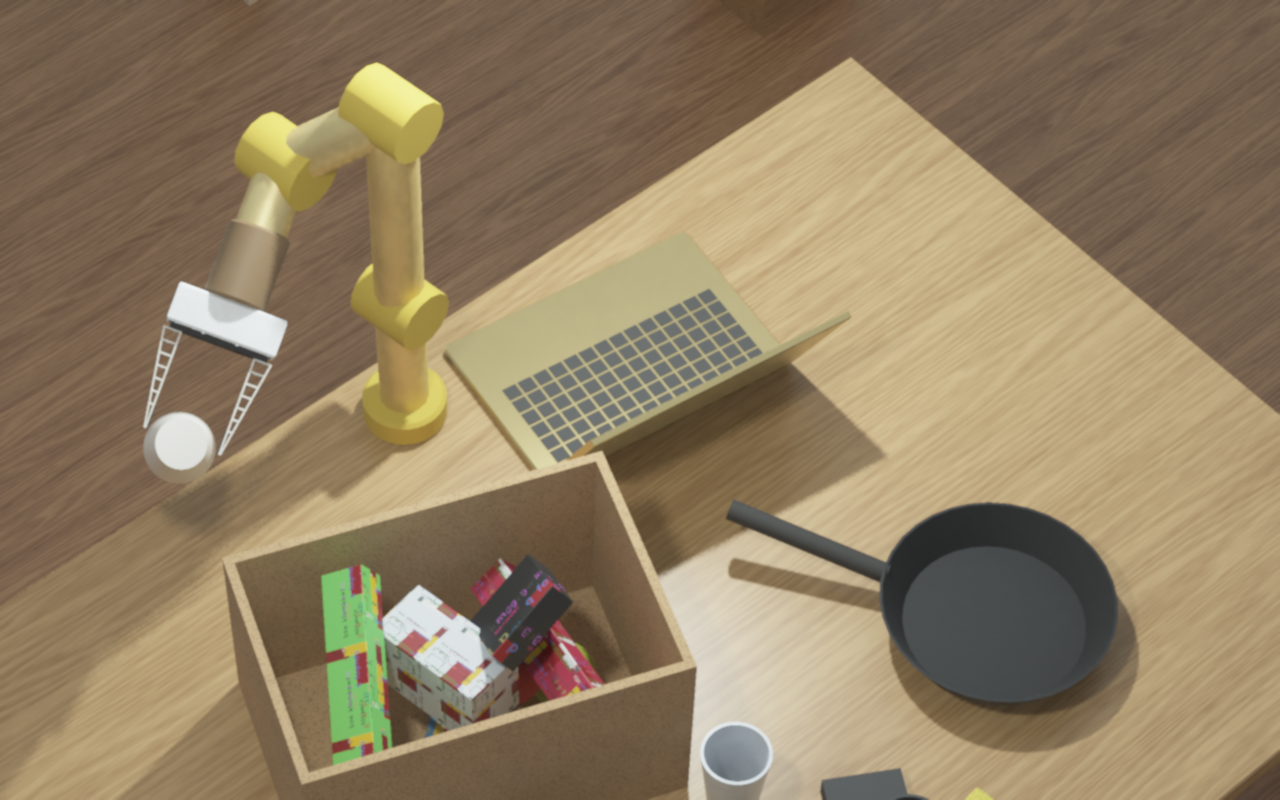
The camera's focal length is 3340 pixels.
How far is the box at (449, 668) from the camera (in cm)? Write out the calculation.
True size ~ 14.9 cm
Opposite edges: (383, 619), (508, 712)
Apparent size = sqrt((508 - 383)**2 + (712 - 619)**2) = 156 px
Distance = focal length * true size / apparent size = 3340 * 14.9 / 156 = 319.0 cm
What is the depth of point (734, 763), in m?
3.240
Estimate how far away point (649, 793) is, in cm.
324.6
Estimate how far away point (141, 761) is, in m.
3.265
